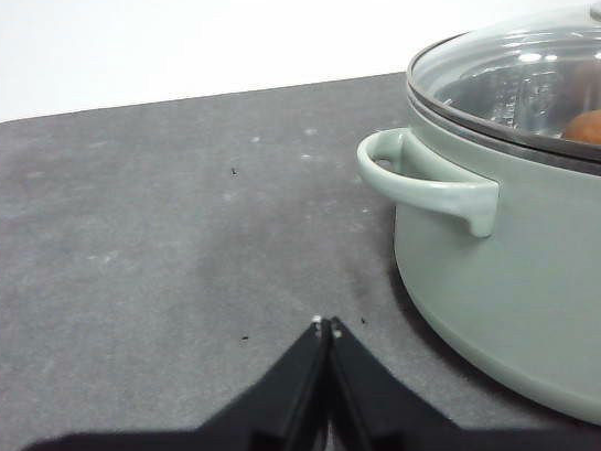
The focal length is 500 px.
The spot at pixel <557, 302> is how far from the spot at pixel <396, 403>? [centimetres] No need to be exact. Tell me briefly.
I'd say 13 centimeters.
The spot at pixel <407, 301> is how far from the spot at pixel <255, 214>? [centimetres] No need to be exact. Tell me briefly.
I'd say 16 centimeters.
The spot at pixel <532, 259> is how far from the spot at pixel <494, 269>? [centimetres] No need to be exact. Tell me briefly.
I'd say 2 centimeters.
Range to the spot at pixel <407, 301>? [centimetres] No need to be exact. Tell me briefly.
The depth is 31 centimeters.
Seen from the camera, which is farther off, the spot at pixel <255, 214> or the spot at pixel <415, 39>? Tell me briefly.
The spot at pixel <415, 39> is further.
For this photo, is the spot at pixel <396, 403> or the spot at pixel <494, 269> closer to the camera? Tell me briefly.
The spot at pixel <396, 403>, I think.
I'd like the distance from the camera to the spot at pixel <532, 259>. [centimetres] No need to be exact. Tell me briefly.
Depth: 19 centimeters.
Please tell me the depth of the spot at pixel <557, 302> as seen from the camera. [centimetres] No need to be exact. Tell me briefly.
Approximately 19 centimeters.
